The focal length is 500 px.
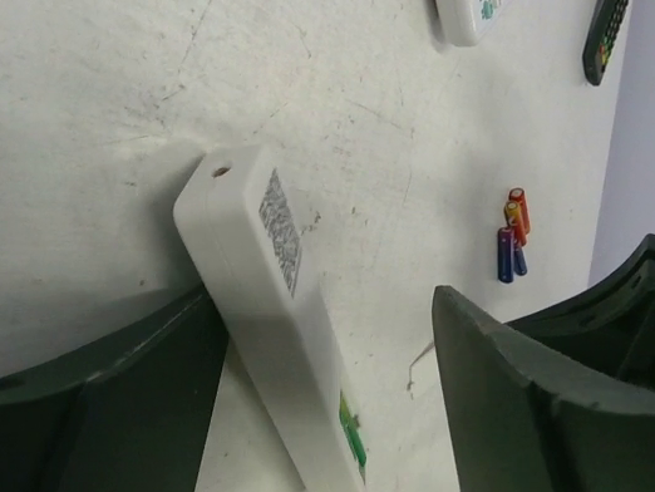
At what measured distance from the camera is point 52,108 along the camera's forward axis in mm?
109

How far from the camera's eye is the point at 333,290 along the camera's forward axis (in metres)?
0.203

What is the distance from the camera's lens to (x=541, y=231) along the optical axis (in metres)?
0.447

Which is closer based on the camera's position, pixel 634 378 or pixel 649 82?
pixel 634 378

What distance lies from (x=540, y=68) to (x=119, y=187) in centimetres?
35.5

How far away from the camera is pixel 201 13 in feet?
0.441

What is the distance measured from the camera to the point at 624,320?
23.2 centimetres

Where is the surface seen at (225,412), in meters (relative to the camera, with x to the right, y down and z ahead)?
(-0.033, 0.055, 0.164)

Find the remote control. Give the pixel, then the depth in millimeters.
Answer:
(267, 306), 130 millimeters

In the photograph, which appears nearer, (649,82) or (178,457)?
(178,457)

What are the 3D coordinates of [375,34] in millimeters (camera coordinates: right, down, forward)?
(20, -86, 199)

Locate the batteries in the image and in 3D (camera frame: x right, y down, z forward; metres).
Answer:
(350, 423), at (0.009, 0.064, 0.180)

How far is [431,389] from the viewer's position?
298mm

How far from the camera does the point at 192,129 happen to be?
0.138 meters

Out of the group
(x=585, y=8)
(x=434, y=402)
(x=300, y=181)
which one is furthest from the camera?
(x=585, y=8)

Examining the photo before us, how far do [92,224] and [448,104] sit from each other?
198 mm

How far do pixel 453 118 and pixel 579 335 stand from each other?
13.2 centimetres

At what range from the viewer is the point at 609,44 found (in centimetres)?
49.3

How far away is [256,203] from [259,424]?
0.096 m
